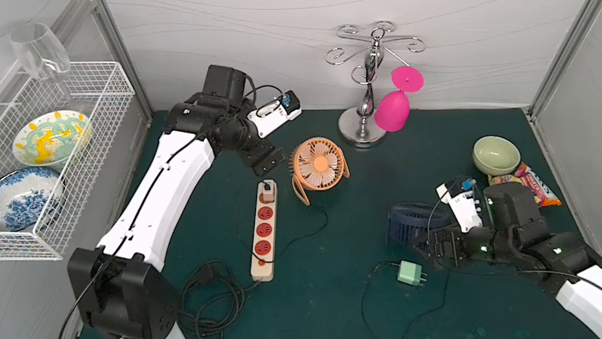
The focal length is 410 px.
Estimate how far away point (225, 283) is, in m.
0.879
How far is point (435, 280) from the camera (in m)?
0.901
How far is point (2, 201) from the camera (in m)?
0.628
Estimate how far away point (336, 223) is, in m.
1.006
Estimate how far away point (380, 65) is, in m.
0.999
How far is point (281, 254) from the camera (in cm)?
93.5
